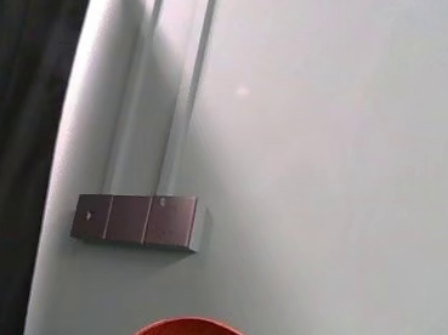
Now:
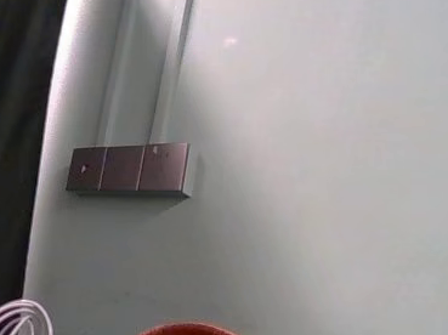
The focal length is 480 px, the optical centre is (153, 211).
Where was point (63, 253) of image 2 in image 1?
[66, 300]
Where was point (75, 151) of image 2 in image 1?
[81, 197]
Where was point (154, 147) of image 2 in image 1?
[161, 199]
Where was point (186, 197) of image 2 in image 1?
[192, 252]
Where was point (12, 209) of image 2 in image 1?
[15, 255]
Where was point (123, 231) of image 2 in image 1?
[127, 282]
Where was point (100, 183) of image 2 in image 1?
[105, 232]
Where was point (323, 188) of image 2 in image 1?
[335, 253]
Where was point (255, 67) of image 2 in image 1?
[267, 120]
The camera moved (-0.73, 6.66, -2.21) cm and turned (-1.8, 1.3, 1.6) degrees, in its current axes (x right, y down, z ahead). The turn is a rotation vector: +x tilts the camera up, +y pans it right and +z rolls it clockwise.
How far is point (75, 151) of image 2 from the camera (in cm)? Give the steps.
In image 1: (81, 197)
Lens distortion: small
Without the rotation = (81, 197) rotated by (1.8, -1.3, -1.6) degrees = (69, 184)
Parallax in y = 184 - 151 = 33 px
Pixels from centre = 184 - 211 = -27 px
Depth = (focal length * move down - pixels from centre * move ahead) / parallax = (480 * 6.66 - (-27) * (-2.21)) / 33 = (3196.8 - 59.67) / 33 = 3137.13 / 33 = 95.1 cm
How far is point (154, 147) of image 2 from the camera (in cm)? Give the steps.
In image 1: (161, 199)
Lens distortion: small
Without the rotation = (161, 199) rotated by (1.8, -1.3, -1.6) degrees = (150, 184)
Parallax in y = 184 - 147 = 37 px
Pixels from centre = 184 - 211 = -27 px
Depth = (focal length * move down - pixels from centre * move ahead) / parallax = (480 * 6.66 - (-27) * (-2.21)) / 37 = (3196.8 - 59.67) / 37 = 3137.13 / 37 = 84.8 cm
